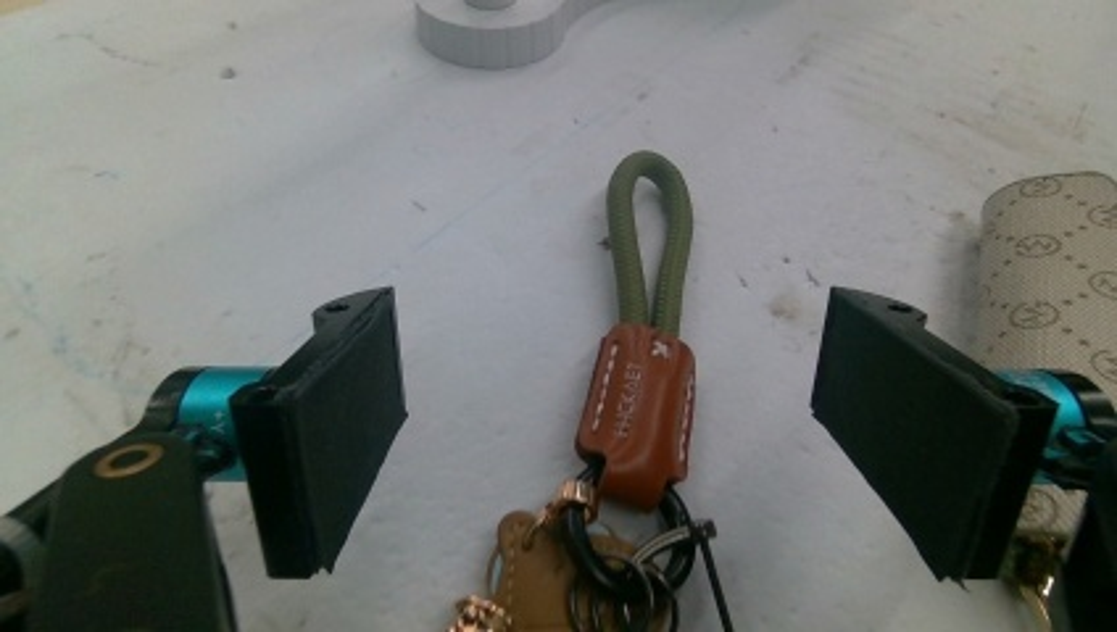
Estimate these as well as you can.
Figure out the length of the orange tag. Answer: 40 millimeters
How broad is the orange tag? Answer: 24 millimeters
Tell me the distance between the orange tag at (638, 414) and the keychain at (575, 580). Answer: 35 millimeters
